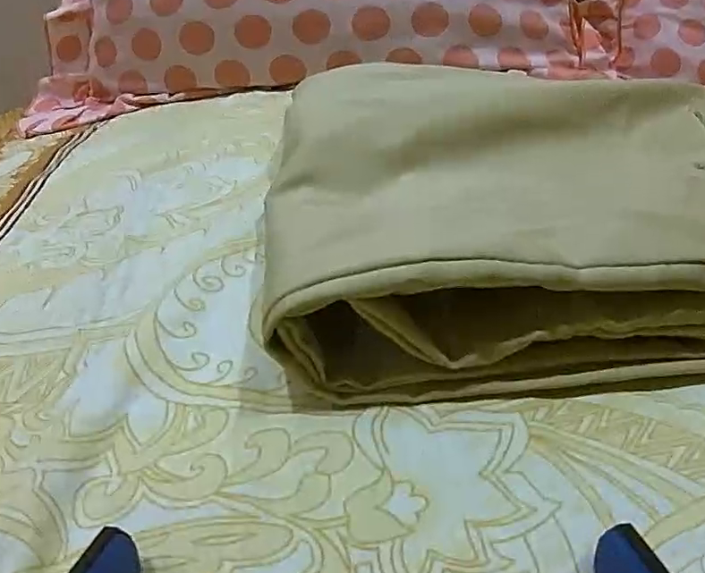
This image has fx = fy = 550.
Which sits further from the lens, the surface at x=676, y=544 or the surface at x=186, y=442? the surface at x=186, y=442
I want to know how far the surface at x=620, y=539 is from the camera. No need to be exact. 9 cm
Out of the surface at x=333, y=337 and the surface at x=182, y=497, which one is the farther away? the surface at x=333, y=337
Please tell me the depth of the surface at x=370, y=383 as seen from the camera. No need to be exact. 15 cm
Distance between the surface at x=109, y=335 and the surface at x=333, y=337 please
No need to be exact. 8 cm
Could you estimate how far the surface at x=109, y=335 is from the camera? No need to be exact. 18 cm
